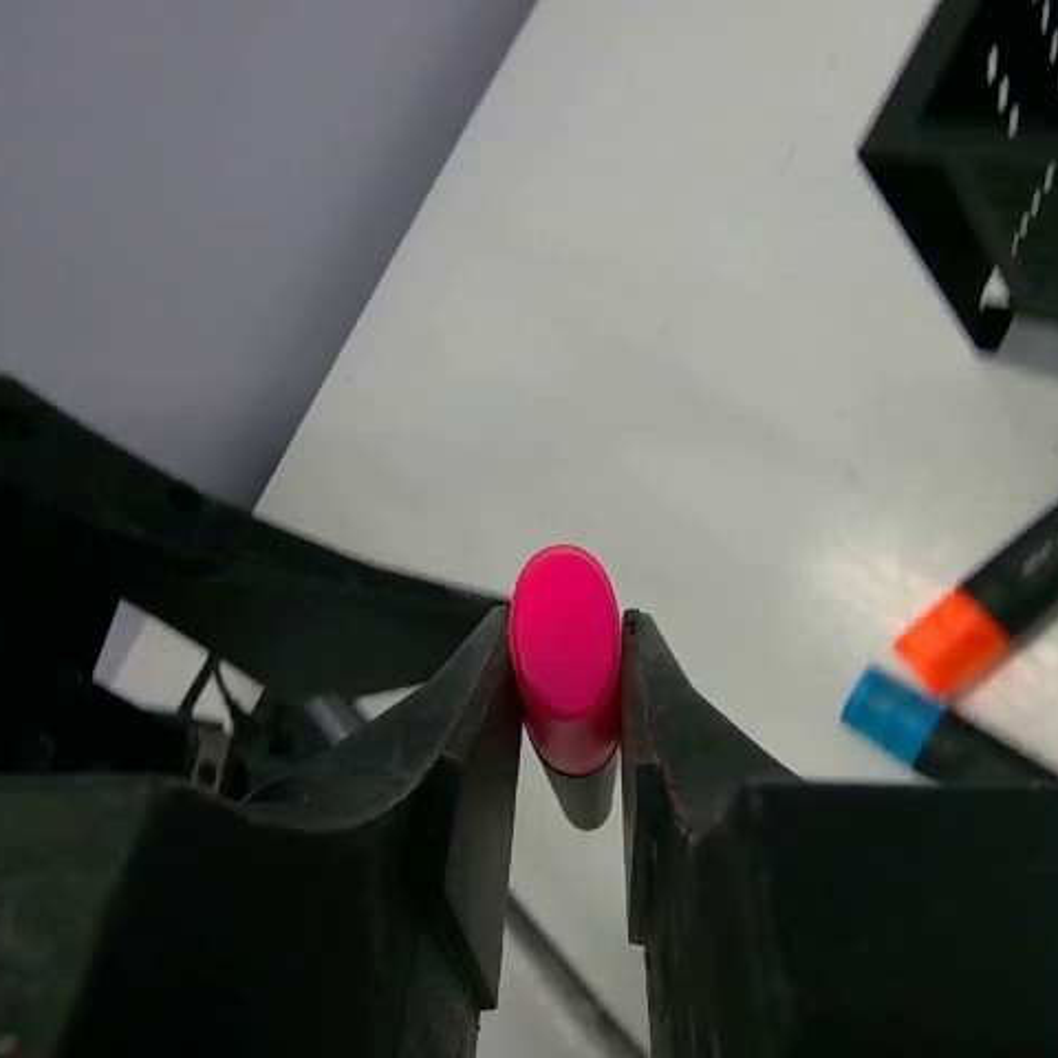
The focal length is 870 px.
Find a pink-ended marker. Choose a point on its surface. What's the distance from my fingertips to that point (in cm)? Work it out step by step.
Where the fingertips would meet: pixel (571, 634), depth ~ 14.9 cm
Pink-ended marker: pixel (565, 611), depth ~ 12.4 cm
Ahead = object depth - fingertip depth = 12.4 - 14.9 = -2.5 cm
Right of the fingertips ~ 0.0 cm
Down from the fingertips ~ -0.6 cm
Total distance = sqrt(ahead**2 + right**2 + down**2) = sqrt((-2.5)**2 + 0.0**2 + (-0.6)**2) = 2.6 cm
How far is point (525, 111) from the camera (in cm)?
60.6
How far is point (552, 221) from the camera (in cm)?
54.4
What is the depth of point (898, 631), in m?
0.328
